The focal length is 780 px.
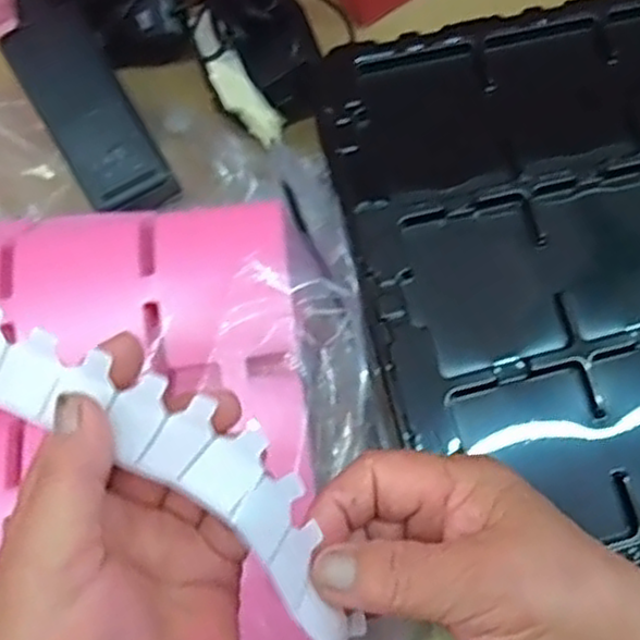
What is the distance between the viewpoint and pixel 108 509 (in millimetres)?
278

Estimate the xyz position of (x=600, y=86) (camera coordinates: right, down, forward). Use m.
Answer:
(0.177, -0.148, 0.467)

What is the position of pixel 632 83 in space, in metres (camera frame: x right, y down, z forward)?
(0.198, -0.150, 0.464)

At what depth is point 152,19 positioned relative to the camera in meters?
0.523

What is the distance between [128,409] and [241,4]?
0.311 metres

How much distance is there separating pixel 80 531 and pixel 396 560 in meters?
0.097

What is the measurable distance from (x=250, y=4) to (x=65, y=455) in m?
0.337

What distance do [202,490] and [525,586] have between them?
10.4 centimetres

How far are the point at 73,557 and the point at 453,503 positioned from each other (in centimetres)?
12.1

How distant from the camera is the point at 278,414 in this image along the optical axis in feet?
1.406

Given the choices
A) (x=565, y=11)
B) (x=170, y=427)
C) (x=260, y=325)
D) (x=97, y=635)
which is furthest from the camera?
(x=565, y=11)

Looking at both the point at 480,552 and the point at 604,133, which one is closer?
the point at 480,552

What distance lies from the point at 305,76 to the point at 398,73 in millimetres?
58

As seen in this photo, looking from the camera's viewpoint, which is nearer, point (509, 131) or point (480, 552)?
point (480, 552)

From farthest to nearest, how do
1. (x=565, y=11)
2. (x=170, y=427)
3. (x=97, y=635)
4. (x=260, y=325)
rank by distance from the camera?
1. (x=565, y=11)
2. (x=260, y=325)
3. (x=170, y=427)
4. (x=97, y=635)

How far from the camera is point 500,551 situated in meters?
0.244

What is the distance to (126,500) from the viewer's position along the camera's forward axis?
0.282m

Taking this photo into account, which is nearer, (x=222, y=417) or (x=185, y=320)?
(x=222, y=417)

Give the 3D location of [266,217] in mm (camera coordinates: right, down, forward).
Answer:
(-29, -60, 450)

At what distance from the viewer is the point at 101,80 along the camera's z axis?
0.499 meters

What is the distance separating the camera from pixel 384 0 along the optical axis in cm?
54.5

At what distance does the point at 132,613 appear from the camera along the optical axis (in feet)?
0.781

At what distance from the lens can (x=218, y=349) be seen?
429 millimetres
